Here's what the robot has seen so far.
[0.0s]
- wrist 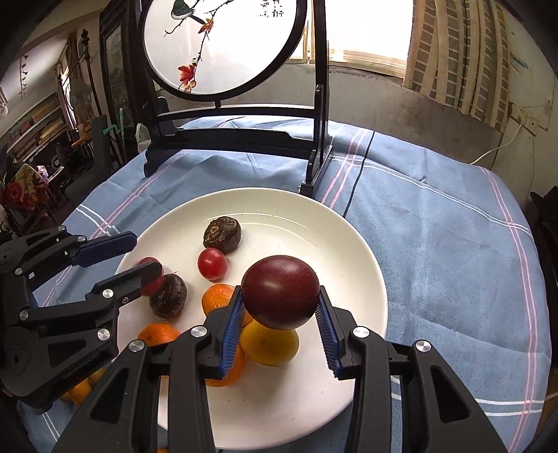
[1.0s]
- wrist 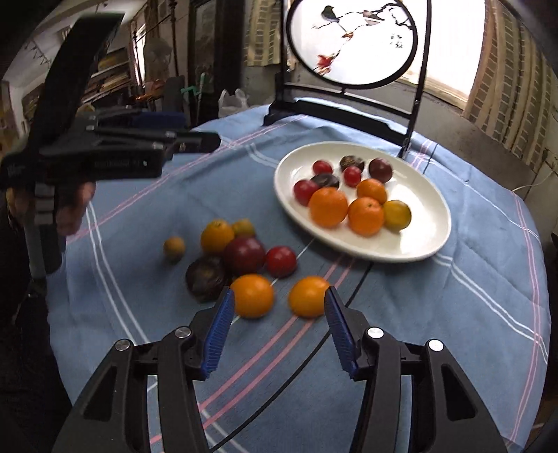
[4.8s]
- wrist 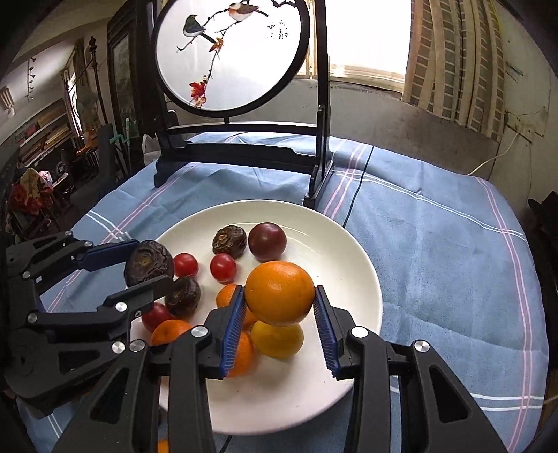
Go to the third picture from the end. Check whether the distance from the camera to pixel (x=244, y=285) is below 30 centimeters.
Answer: yes
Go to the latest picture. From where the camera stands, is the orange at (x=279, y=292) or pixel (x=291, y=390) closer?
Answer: Between the orange at (x=279, y=292) and pixel (x=291, y=390), the one that comes first in depth is the orange at (x=279, y=292).
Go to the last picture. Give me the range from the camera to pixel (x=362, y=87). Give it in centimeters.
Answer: The depth of pixel (x=362, y=87) is 70.8 centimeters.
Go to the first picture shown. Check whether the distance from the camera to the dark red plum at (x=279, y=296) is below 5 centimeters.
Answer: no
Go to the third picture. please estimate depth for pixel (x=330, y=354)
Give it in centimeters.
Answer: Relative to the camera, pixel (x=330, y=354) sits at a depth of 7.4 centimeters.
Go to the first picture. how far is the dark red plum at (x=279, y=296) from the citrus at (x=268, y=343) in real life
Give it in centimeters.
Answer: The 3D distance between the citrus at (x=268, y=343) and the dark red plum at (x=279, y=296) comes to 5.2 centimeters.
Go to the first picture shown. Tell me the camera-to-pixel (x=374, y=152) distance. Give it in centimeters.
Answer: Relative to the camera, pixel (x=374, y=152) sits at a depth of 35.8 centimeters.
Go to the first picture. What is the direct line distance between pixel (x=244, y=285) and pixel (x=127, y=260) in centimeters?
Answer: The estimated distance from pixel (x=127, y=260) to pixel (x=244, y=285) is 16.4 centimeters.
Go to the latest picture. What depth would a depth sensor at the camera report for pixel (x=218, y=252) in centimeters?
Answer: Seen from the camera, pixel (x=218, y=252) lies at a depth of 23.4 centimeters.
